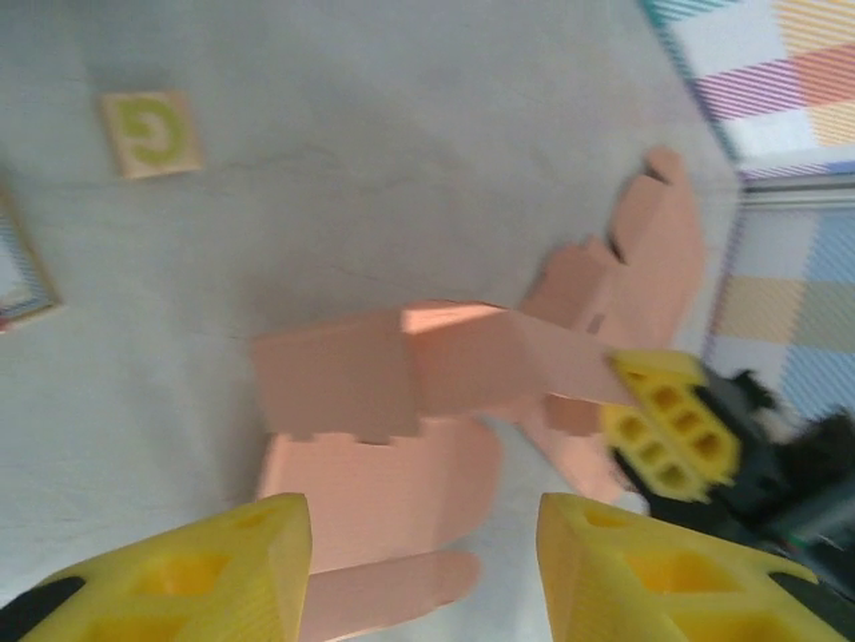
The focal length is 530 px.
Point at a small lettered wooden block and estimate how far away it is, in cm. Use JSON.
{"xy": [150, 123], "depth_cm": 20.0}
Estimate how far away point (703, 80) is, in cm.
56.2
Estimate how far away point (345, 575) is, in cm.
31.3
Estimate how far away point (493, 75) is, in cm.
34.4
